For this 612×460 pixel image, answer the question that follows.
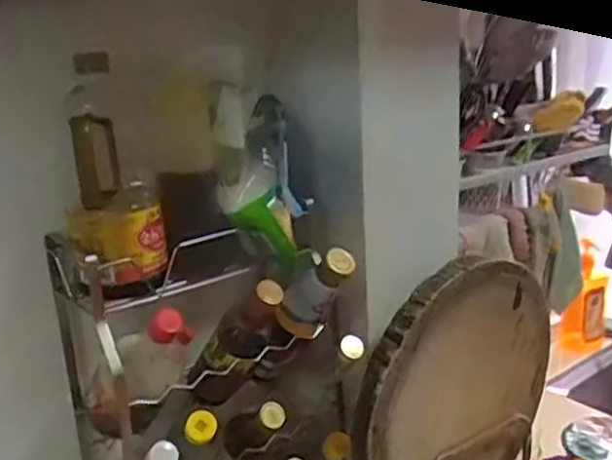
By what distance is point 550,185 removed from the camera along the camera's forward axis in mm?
1409

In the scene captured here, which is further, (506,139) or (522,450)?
(506,139)

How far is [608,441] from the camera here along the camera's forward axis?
1002 millimetres

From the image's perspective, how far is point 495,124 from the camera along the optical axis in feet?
3.839

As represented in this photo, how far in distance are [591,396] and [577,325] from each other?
6.53 inches

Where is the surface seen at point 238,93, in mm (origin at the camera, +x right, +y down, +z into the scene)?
(-77, -156, 764)

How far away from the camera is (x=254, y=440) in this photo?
2.783ft

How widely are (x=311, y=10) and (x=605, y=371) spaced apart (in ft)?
3.804

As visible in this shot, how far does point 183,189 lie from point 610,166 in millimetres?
996

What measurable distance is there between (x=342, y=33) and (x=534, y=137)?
26.42 inches

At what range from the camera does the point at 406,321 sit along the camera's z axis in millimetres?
810

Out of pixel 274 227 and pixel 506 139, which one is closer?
pixel 274 227

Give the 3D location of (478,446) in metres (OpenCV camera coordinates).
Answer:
(0.242, 0.304, 0.934)

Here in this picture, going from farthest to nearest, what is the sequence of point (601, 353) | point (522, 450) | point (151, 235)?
1. point (601, 353)
2. point (522, 450)
3. point (151, 235)

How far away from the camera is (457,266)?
866 millimetres

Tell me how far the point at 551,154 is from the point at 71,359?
1046mm

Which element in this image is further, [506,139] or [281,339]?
[506,139]

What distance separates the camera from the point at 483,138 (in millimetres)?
1200

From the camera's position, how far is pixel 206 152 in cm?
79.9

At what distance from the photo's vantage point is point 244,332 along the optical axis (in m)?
0.803

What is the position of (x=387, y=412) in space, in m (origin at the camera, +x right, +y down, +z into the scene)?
(0.097, 0.216, 0.789)

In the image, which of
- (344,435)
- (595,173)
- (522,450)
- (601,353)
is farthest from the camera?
(601,353)

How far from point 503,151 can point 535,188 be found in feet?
0.528
